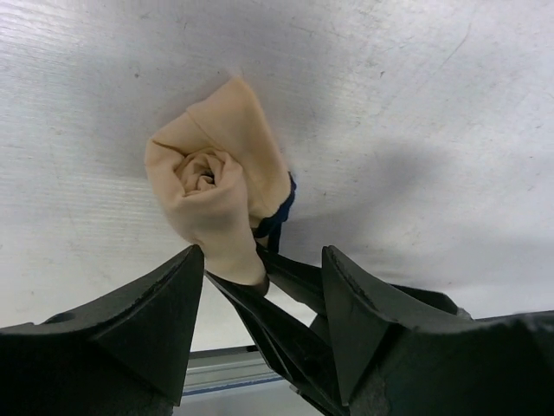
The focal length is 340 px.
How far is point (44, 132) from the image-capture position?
134 millimetres

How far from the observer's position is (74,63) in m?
0.12

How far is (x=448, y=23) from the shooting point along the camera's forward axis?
14.8cm

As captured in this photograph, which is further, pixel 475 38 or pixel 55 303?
pixel 55 303

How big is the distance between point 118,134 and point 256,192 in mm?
68

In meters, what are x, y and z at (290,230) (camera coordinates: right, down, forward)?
(0.010, 0.012, 0.221)

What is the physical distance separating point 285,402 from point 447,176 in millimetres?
431

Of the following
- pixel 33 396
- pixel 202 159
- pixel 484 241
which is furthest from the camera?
pixel 484 241

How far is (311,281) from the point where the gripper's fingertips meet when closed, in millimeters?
43

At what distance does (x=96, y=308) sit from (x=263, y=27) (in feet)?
0.37

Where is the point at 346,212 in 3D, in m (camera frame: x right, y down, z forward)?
(0.047, 0.001, 0.223)

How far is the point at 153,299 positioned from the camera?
3.46 inches

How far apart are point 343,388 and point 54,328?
0.08m

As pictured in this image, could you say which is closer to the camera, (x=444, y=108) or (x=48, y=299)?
(x=444, y=108)

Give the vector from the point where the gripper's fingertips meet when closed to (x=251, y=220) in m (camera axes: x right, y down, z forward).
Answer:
(-0.008, -0.012, 0.036)

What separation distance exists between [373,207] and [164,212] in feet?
0.46

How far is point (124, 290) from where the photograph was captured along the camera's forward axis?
94mm

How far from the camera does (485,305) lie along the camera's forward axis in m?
0.44

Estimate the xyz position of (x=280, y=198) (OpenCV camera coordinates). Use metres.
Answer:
(0.003, -0.007, 0.177)

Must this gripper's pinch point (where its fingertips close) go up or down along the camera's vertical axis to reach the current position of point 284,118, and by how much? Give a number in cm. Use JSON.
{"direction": "up", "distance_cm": 6.1}

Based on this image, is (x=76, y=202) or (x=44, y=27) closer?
(x=44, y=27)

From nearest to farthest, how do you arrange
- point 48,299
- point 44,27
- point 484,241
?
point 44,27 < point 48,299 < point 484,241

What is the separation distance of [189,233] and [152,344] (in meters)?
0.07

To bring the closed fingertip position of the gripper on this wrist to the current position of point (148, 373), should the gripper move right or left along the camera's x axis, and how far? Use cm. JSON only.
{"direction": "left", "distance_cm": 2.7}

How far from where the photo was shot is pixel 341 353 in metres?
0.11

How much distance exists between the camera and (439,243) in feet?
0.94

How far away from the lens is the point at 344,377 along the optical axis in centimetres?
10.3
